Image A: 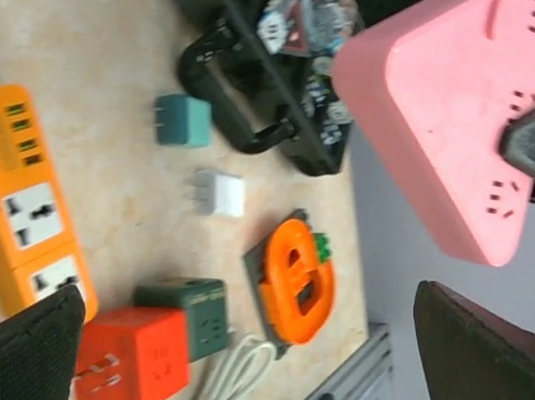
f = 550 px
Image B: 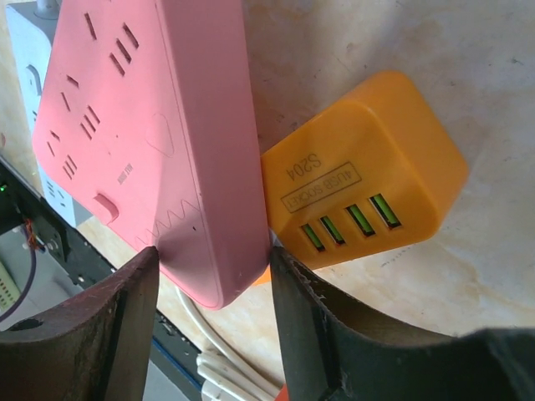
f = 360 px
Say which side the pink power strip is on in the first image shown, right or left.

right

